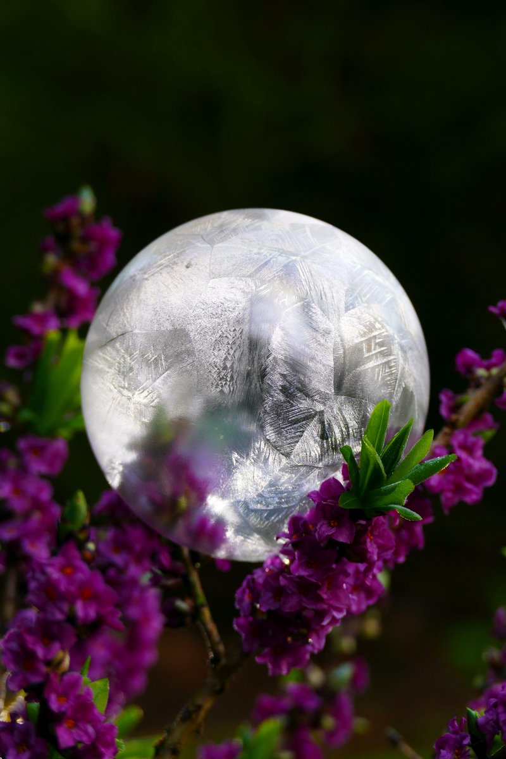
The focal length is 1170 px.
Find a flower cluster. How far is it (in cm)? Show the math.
Location: (319, 578)
Endpoints: (248, 651), (415, 492)
Size in the image = sqrt((415 - 248)^2 + (651 - 492)^2) = 231 px
Physical size: about 4.8 cm
Depth = focal length * physical size / size in the image = 1170 * 4.8 / 231 = 24.3 cm
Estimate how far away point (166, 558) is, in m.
0.283
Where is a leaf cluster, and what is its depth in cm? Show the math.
Location: (388, 467)
Endpoints: (364, 511), (412, 420)
Size in the image = sqrt((412 - 364)^2 + (511 - 420)^2) = 103 px
Physical size: about 2.1 cm
Depth = focal length * physical size / size in the image = 1170 * 2.1 / 103 = 23.9 cm
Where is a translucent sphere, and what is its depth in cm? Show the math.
Location: (245, 372)
Endpoints: (124, 497), (366, 248)
Size in the image = sqrt((366 - 124)^2 + (497 - 248)^2) = 347 px
Physical size: about 7.3 cm
Depth = focal length * physical size / size in the image = 1170 * 7.3 / 347 = 24.6 cm
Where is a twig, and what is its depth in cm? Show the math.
Location: (204, 611)
Endpoints: (185, 548), (217, 663)
Size in the image = sqrt((217 - 185)^2 + (663 - 548)^2) = 119 px
Physical size: about 2.9 cm
Depth = focal length * physical size / size in the image = 1170 * 2.9 / 119 = 28.5 cm
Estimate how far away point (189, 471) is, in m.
0.248
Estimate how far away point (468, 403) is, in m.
0.282
